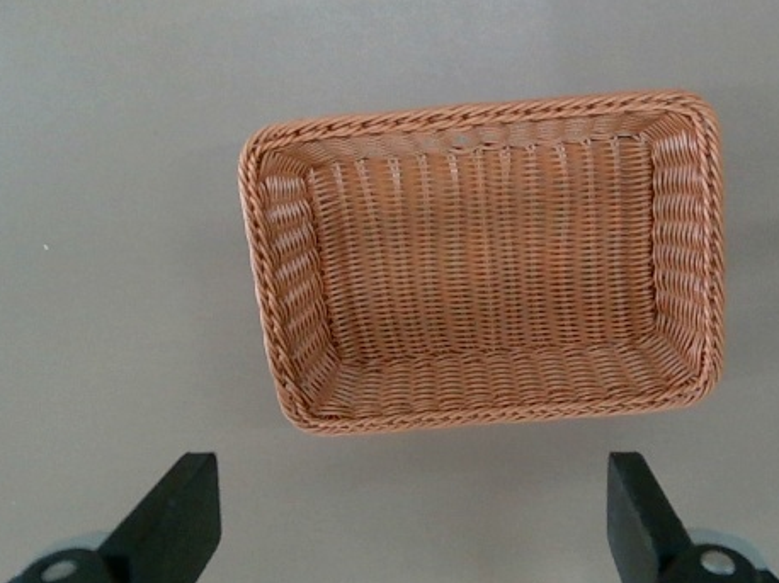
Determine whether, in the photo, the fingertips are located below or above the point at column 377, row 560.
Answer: above
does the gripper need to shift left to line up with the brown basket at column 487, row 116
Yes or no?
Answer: no
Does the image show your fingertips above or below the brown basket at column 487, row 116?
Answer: below
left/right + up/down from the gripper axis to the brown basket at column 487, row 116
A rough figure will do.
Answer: right: 3 cm, up: 11 cm
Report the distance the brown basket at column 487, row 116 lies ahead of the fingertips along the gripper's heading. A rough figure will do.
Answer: 31 cm
